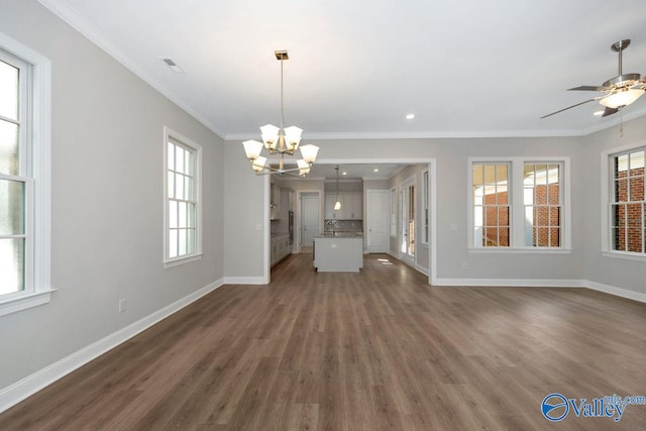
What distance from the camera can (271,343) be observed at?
289 cm

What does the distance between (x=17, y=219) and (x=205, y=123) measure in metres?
3.21

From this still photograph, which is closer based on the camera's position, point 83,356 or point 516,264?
point 83,356

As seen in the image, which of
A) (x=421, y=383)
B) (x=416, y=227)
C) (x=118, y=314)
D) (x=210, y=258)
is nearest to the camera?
(x=421, y=383)

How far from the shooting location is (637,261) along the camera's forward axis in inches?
173

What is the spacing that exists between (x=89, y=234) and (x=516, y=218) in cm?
639

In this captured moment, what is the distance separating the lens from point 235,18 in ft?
7.88

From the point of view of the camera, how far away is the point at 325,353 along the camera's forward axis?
8.79ft

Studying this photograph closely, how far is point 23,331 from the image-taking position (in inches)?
77.6

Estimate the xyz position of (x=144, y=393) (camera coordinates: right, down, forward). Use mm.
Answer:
(-1264, 1261, 2061)

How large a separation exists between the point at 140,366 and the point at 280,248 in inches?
239

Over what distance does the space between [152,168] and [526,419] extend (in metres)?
4.10

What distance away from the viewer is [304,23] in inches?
97.0

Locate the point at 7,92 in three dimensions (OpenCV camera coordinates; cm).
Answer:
(-215, -84, 198)

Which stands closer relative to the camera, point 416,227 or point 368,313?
point 368,313

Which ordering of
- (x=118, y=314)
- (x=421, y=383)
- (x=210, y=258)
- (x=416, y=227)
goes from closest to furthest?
(x=421, y=383)
(x=118, y=314)
(x=210, y=258)
(x=416, y=227)

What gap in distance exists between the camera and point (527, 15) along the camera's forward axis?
2373 mm

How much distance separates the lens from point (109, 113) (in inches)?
109

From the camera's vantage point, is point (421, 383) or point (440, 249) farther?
point (440, 249)

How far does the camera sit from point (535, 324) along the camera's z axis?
345 cm

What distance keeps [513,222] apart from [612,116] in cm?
217

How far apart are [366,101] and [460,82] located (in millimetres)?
1190

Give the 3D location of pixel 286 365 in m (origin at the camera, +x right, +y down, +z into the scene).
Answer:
(-0.31, 1.27, 2.45)
